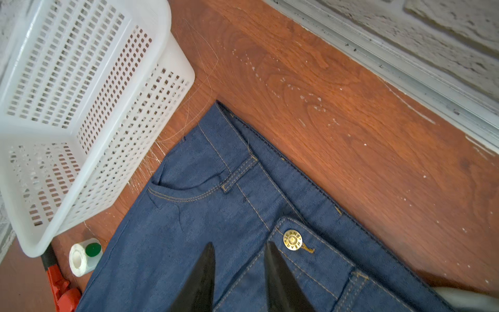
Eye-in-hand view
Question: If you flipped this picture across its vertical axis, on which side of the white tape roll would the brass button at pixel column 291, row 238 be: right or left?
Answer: left

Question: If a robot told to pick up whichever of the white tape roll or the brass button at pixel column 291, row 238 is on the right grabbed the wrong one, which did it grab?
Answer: the white tape roll

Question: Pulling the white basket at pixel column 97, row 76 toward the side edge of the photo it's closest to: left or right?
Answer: left

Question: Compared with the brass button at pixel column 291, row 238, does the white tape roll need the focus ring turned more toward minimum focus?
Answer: no

